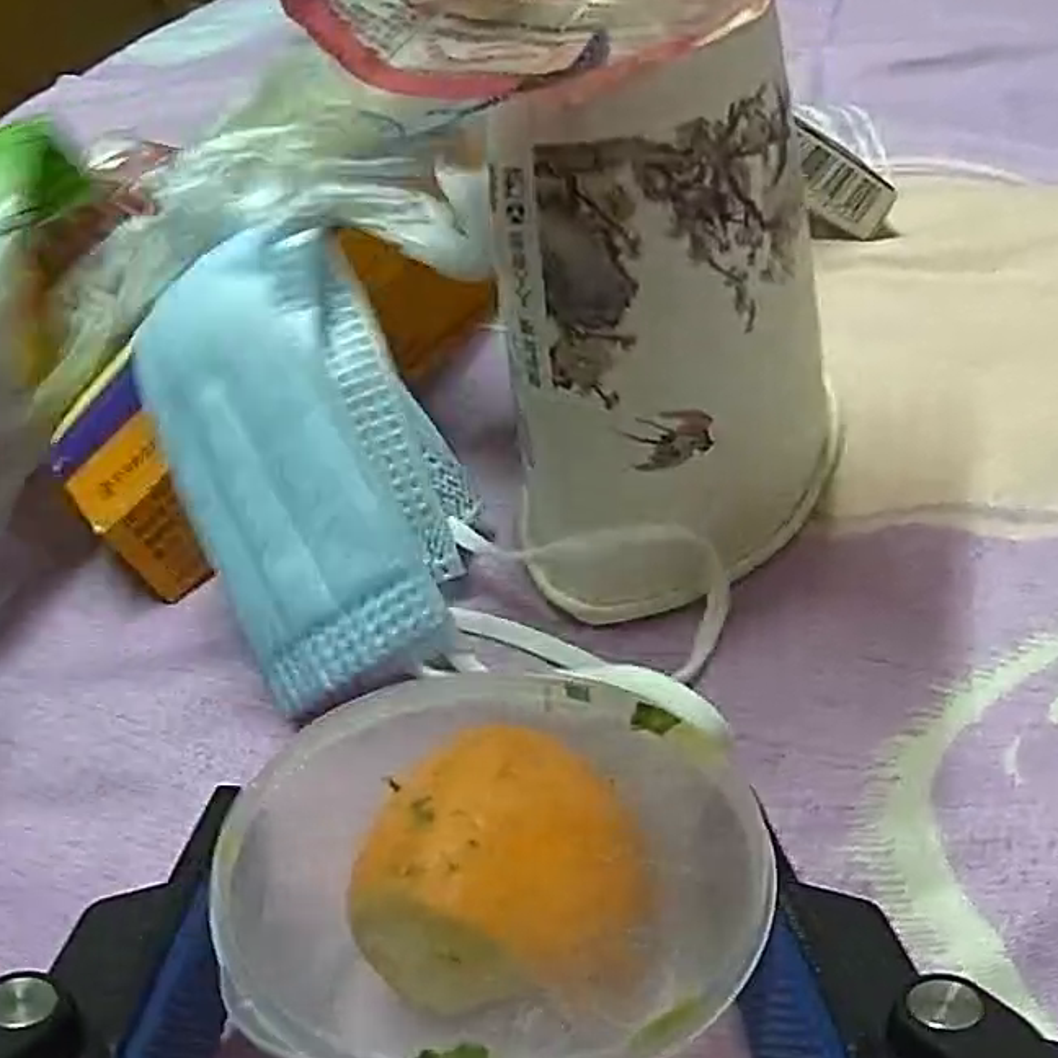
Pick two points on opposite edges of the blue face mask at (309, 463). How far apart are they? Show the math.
True size: about 3.8 cm
Edge pixels: (187, 520), (423, 410)
Size in the image = sqrt((423 - 187)^2 + (520 - 410)^2) = 260 px
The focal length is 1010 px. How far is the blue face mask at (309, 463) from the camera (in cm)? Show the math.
Distance = focal length * true size / size in the image = 1010 * 3.8 / 260 = 14.8 cm
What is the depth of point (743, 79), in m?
0.114
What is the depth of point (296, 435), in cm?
13.9
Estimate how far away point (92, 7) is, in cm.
210.4
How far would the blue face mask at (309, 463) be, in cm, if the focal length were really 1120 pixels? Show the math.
Distance = focal length * true size / size in the image = 1120 * 3.8 / 260 = 16.4 cm
